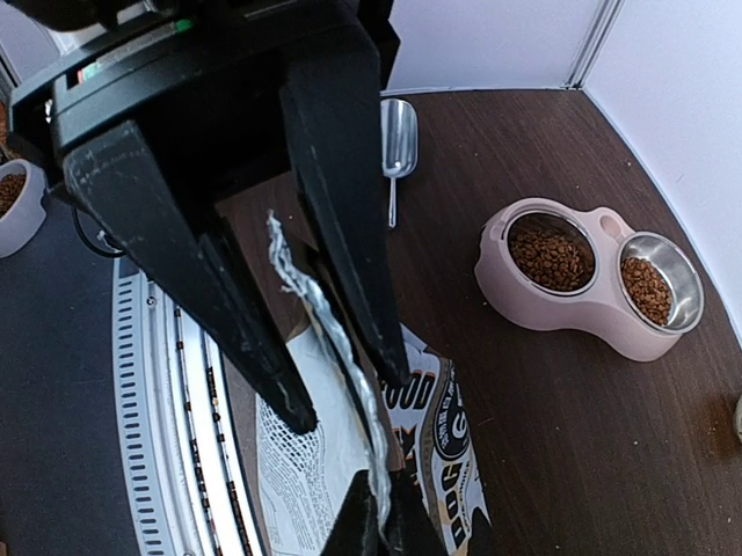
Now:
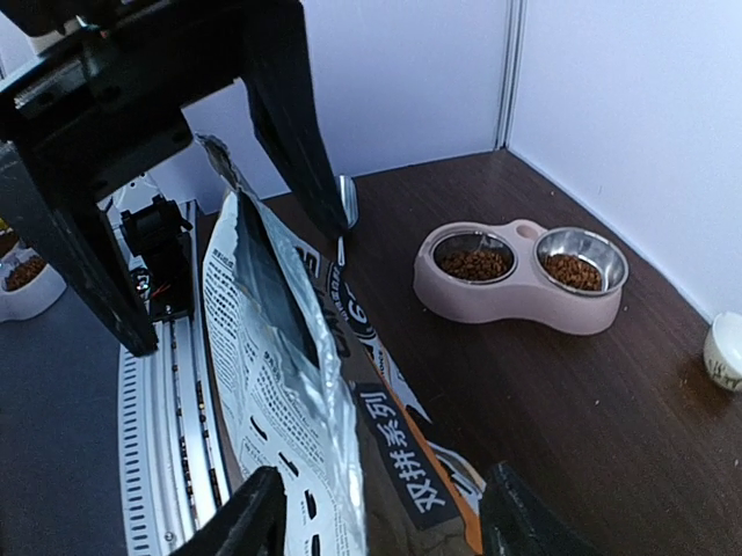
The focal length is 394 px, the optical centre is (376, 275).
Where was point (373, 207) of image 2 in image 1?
[431, 143]
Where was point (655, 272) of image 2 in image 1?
[714, 292]
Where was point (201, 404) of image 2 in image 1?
[213, 399]
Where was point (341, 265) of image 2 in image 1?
[392, 227]
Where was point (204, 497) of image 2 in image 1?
[223, 513]
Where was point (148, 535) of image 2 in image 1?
[165, 552]
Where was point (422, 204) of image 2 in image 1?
[489, 149]
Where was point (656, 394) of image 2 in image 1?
[686, 439]
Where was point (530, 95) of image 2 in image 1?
[627, 42]
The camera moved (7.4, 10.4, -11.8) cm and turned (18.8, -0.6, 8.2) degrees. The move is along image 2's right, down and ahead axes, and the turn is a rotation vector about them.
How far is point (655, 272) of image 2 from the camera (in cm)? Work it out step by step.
In image 1: (714, 292)
Lens distortion: too large to triangulate
Estimated depth: about 55.7 cm
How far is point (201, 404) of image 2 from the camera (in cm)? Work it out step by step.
In image 1: (213, 399)
Lens distortion: too large to triangulate
Estimated depth: about 41.2 cm
